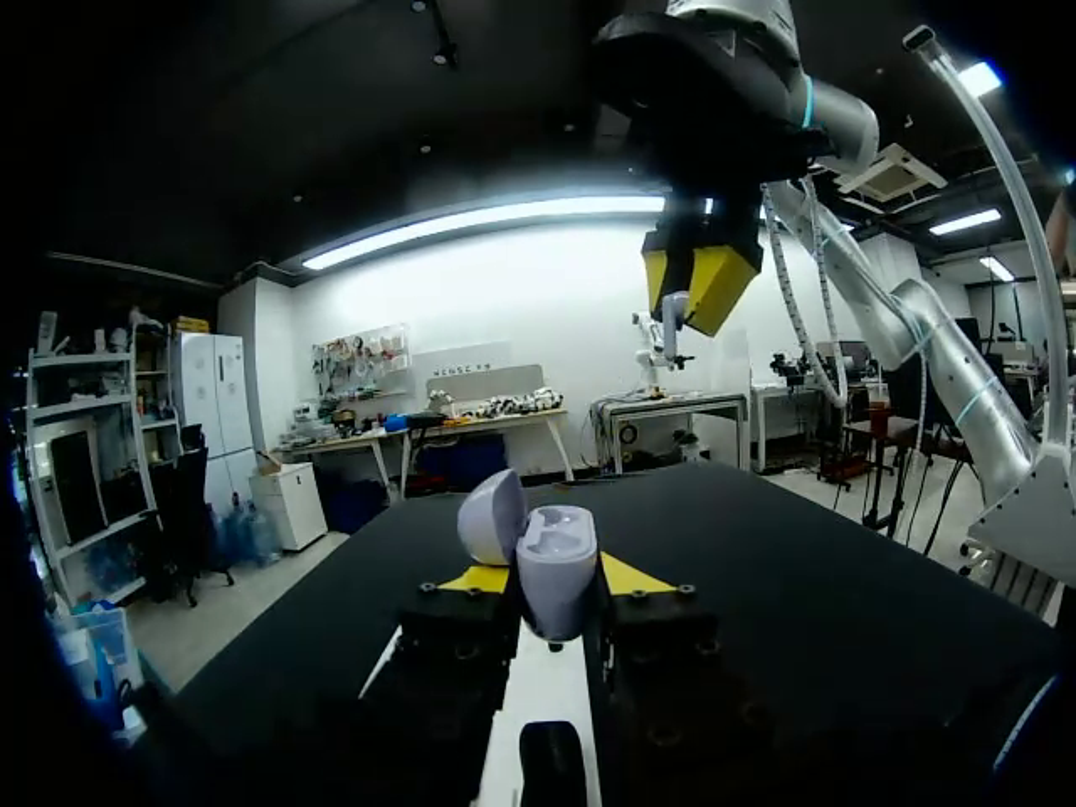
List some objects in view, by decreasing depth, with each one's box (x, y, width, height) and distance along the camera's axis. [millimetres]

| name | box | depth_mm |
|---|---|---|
| tool pegboard | [311, 324, 101, 80] | 3001 |
| white workbench | [400, 409, 175, 90] | 2667 |
| white workbench | [752, 382, 70, 90] | 2592 |
| white workbench | [284, 427, 108, 64] | 2486 |
| white workbench | [602, 393, 148, 83] | 2289 |
| white cabinet | [251, 462, 77, 89] | 1966 |

